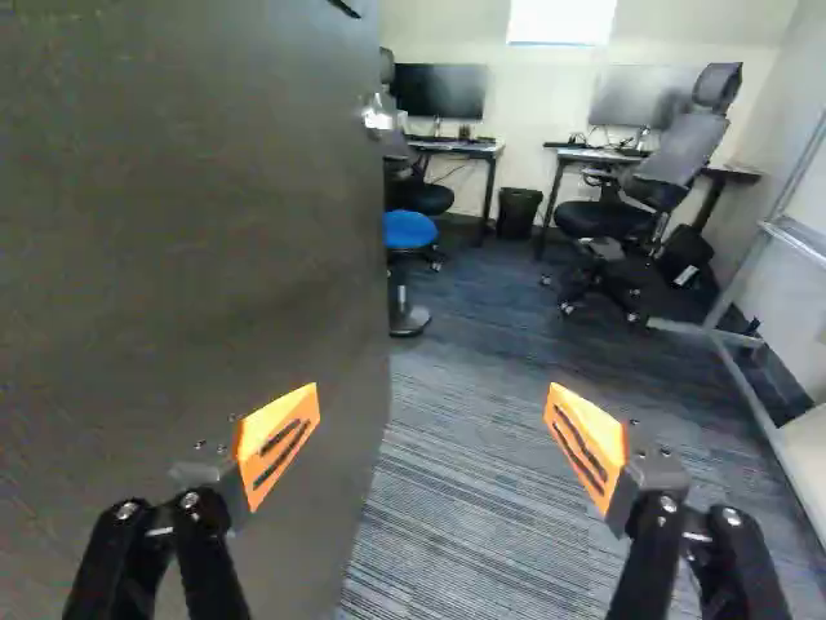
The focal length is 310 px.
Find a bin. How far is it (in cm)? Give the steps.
Position in the image: (518, 212)
Edge pixels: (517, 239), (521, 189)
Size in the image = √((521 - 517)² + (239 - 189)²) = 50 px
Real size ≈ 42.2 cm
Depth = focal length · real size / size in the image = 310 · 42.2 / 50 = 261.6 cm
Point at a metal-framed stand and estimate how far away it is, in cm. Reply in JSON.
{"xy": [737, 371], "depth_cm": 131.6}
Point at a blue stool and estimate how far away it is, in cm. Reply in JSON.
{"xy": [409, 230], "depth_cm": 132.2}
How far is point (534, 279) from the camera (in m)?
2.196
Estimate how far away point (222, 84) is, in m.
0.273
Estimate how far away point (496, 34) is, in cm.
228.2
